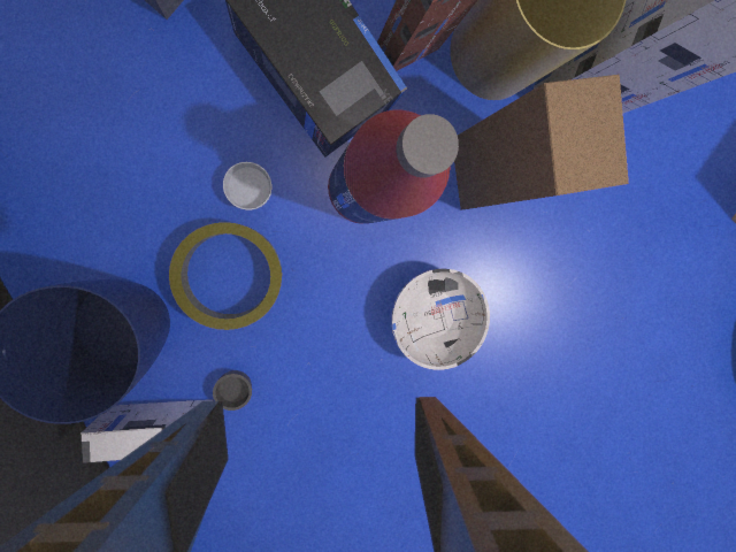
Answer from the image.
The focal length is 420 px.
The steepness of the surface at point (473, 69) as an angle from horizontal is 89°.
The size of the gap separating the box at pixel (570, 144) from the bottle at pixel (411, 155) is 6.2 centimeters.
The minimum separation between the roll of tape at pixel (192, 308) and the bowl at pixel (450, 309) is 10.6 centimeters.
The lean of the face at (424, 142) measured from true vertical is 90°.
